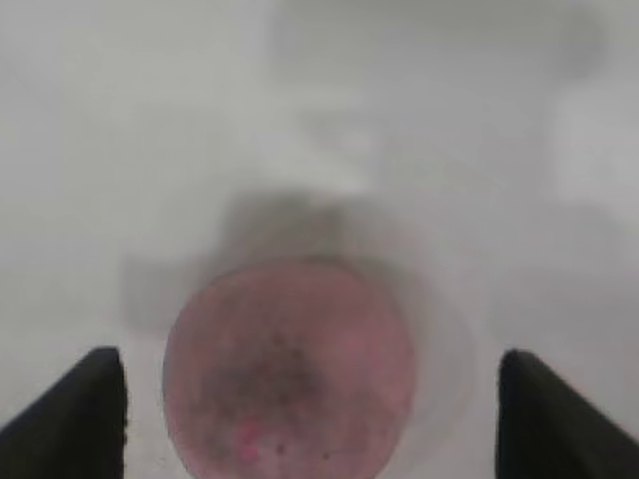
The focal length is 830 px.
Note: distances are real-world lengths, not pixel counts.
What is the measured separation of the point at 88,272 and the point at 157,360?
0.03 m

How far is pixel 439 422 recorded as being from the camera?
0.23 meters

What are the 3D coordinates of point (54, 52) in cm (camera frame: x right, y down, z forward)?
(-7.4, -5.2, 23.1)

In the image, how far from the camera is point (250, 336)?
19.5cm

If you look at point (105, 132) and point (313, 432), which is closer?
point (313, 432)

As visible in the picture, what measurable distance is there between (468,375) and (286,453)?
0.200ft

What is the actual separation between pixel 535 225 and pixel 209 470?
3.98 inches

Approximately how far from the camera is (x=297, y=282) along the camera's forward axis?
0.21 m

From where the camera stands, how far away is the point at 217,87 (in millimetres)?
226

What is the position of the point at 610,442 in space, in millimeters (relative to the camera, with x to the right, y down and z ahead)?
(33, 23, 96)

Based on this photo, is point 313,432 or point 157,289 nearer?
point 313,432

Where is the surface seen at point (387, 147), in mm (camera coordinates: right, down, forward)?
(18, -24, 220)

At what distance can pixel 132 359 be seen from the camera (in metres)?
0.24

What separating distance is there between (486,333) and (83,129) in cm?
12.3

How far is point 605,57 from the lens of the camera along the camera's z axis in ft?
0.69

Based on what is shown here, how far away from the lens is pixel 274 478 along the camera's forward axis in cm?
18.7

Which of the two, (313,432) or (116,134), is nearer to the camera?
(313,432)

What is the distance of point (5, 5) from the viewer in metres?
0.23

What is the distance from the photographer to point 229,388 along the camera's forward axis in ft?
0.62

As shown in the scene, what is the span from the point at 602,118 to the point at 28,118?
6.12 inches

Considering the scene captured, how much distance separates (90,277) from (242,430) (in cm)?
7.5
